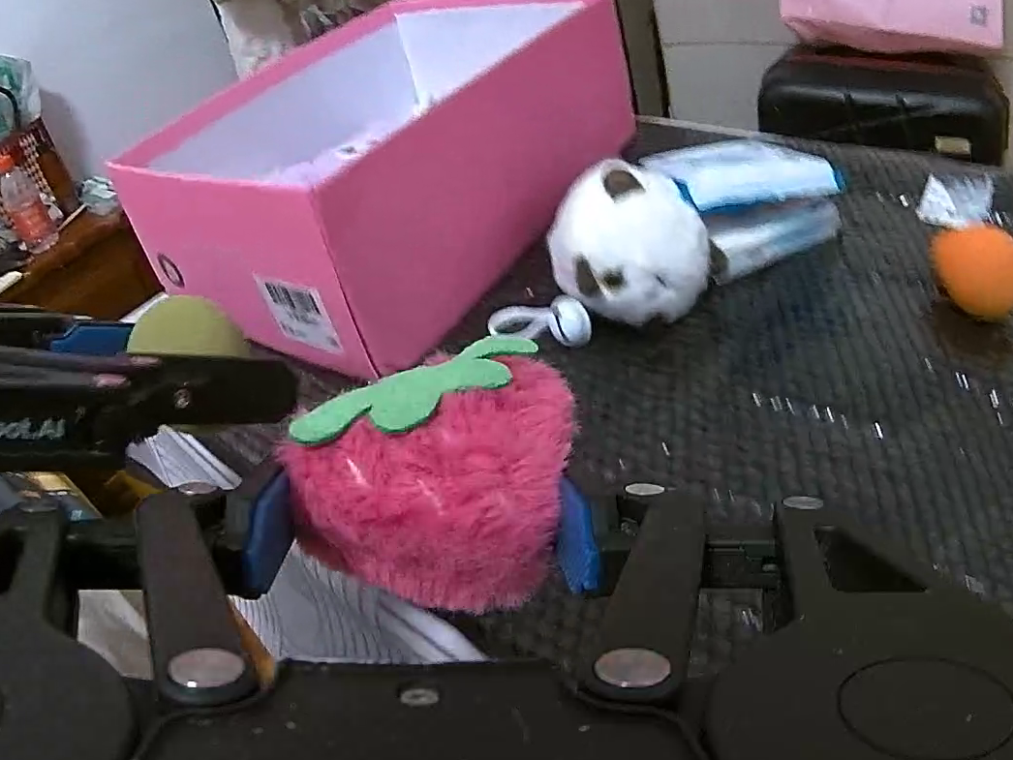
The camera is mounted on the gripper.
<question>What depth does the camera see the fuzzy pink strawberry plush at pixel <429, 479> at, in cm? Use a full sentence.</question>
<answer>The distance from the camera to the fuzzy pink strawberry plush at pixel <429, 479> is 12 cm.</answer>
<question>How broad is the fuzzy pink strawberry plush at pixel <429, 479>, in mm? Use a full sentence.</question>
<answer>The fuzzy pink strawberry plush at pixel <429, 479> is approximately 51 mm in width.</answer>
